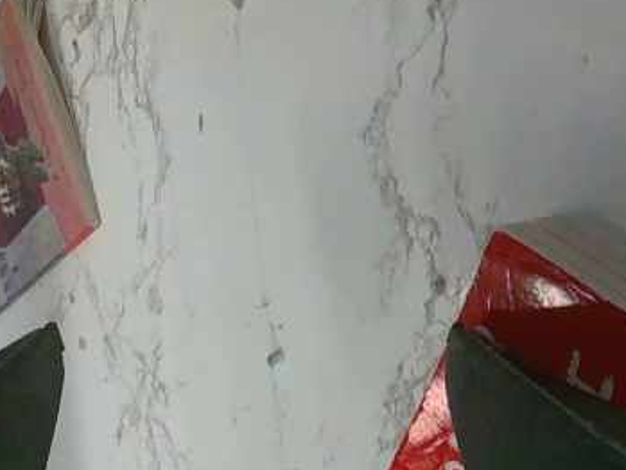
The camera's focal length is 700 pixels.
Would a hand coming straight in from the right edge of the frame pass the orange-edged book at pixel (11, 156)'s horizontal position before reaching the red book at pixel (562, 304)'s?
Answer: No.
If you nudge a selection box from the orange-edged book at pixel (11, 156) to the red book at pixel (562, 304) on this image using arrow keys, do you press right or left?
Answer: Right.
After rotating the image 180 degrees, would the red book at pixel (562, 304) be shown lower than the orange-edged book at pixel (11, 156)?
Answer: No.
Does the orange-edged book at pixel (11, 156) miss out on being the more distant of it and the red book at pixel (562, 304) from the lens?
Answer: No.
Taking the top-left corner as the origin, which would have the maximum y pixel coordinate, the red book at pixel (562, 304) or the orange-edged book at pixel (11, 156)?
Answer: The red book.
